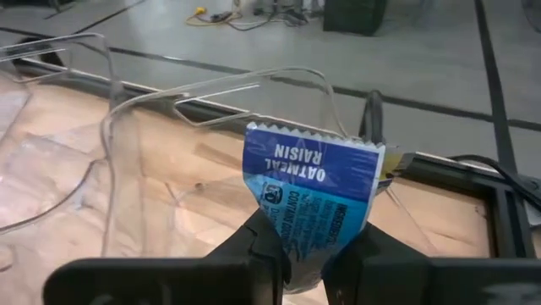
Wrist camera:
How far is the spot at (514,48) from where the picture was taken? About 2.10 m from the camera.
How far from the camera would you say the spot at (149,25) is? About 3.11 m from the camera.
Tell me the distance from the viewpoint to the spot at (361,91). The depth is 1.85 m.
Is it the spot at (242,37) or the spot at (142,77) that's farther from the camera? the spot at (242,37)
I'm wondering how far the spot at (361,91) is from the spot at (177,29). roughly 2.21 m
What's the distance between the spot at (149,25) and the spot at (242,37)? ~1.19 m
